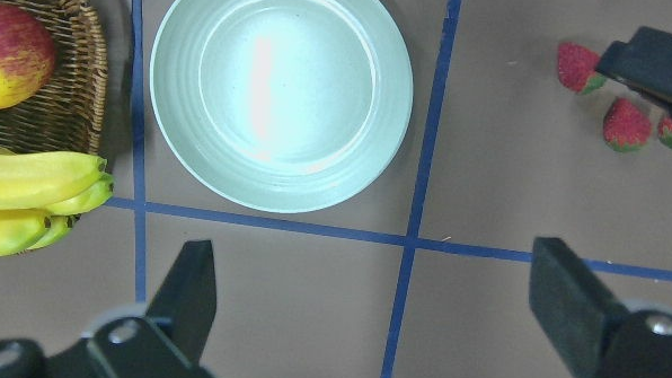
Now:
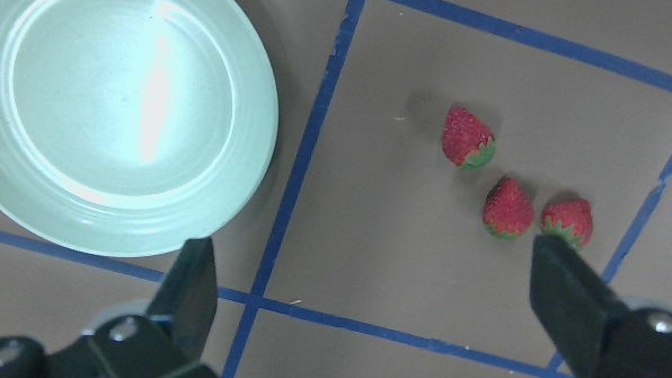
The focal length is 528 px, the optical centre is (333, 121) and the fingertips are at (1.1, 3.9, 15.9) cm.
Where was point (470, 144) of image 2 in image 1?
[588, 70]
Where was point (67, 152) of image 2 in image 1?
[246, 136]
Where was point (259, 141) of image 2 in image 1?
[398, 101]
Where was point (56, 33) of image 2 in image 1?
[228, 41]
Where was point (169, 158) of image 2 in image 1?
[326, 128]
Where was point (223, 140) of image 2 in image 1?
[368, 106]
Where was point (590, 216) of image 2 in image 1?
out of view
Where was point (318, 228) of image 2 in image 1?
[457, 170]
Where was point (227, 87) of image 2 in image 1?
[364, 61]
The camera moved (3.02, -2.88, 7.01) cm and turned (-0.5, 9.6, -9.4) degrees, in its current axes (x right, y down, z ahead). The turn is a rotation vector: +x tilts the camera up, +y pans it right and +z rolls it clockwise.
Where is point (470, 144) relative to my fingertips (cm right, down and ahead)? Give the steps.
Same point in image 1: (588, 70)
Lens distortion: small
Corrected for the turn = (588, 70) rotated by (0.5, -9.6, 9.4) degrees = (491, 101)
Shift in y = 101 - 144 = -43 px
Pixels from centre = 101 - 121 = -20 px
Depth = (focal length * move down - pixels from centre * move ahead) / shift = (528 * (-2.88) - (-20) * 7.01) / (-43) = (-1520.64 - (-140.2)) / (-43) = -1380.44 / (-43) = 32.1 cm
Right of the camera = (x - centre x) * depth / focal length = (470 - 333) * 32.1 / 528 = 8.3 cm
Down from the camera = (y - centre y) * depth / focal length = (144 - 121) * 32.1 / 528 = 1.4 cm
From the fingertips = (right, down, depth) - fingertips = (8.3, 1.4, 32.1) - (1.1, 3.9, 15.9) = (7.2, -2.5, 16.2) cm
Between the fingers? no
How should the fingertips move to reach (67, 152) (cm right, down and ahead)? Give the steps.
Same point in image 1: (246, 136)
Lens distortion: small
Corrected for the turn = (246, 136) rotated by (0.5, -9.6, 9.4) degrees = (151, 109)
Shift in x = 151 - 67 = 84 px
Pixels from centre = 151 - 333 = -182 px
Depth = (focal length * move right - pixels from centre * move ahead) / shift = (528 * 3.02 - (-182) * 7.01) / 84 = (1594.56 - (-1275.82)) / 84 = 2870.38 / 84 = 34.2 cm
Right of the camera = (x - centre x) * depth / focal length = (67 - 333) * 34.2 / 528 = -17.2 cm
Down from the camera = (y - centre y) * depth / focal length = (152 - 121) * 34.2 / 528 = 2.0 cm
From the fingertips = (right, down, depth) - fingertips = (-17.2, 2.0, 34.2) - (1.1, 3.9, 15.9) = (-18.3, -1.9, 18.3) cm
Between the fingers? no
